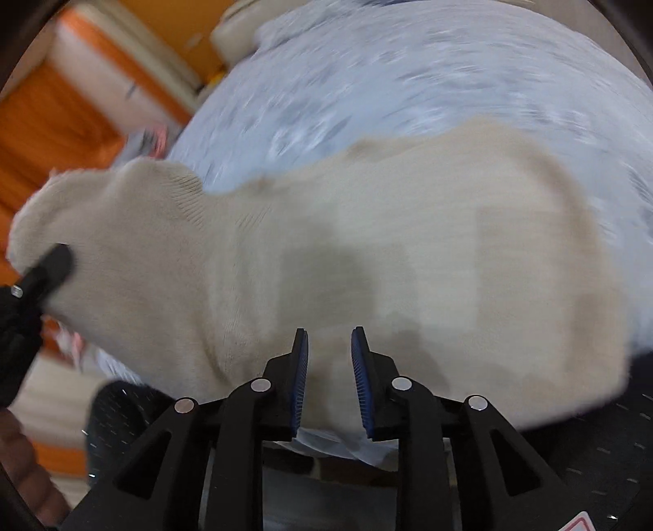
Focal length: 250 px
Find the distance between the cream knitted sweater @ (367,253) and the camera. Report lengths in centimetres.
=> 20.5 centimetres
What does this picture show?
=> It shows a cream knitted garment stretched out before a black two-jawed gripper, with another black tip at the left edge, part of a hand at the lower left, and a pale blue-white patterned fabric and orange furnishings in the blurry background.
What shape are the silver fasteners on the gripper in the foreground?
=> They look round, like small discs.
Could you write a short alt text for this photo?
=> A cream knitted garment is held up in front of black gripper jaws, with a pale patterned bed-like surface behind it.
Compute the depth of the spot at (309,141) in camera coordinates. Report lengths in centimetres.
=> 33.6 centimetres
